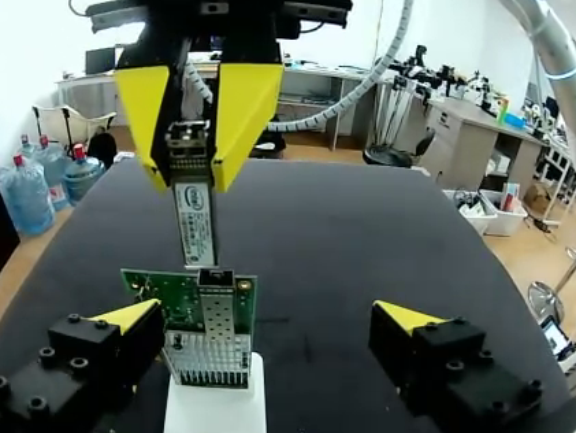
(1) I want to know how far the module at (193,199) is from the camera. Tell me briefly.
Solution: The module at (193,199) sits about 0.113 meters away.
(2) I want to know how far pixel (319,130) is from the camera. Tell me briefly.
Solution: Pixel (319,130) sits about 2.910 meters away.
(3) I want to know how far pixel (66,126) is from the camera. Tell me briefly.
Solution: Pixel (66,126) sits about 1.393 meters away.
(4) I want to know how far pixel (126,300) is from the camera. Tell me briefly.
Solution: Pixel (126,300) sits about 0.267 meters away.
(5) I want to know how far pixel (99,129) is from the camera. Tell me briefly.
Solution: Pixel (99,129) sits about 1.640 meters away.
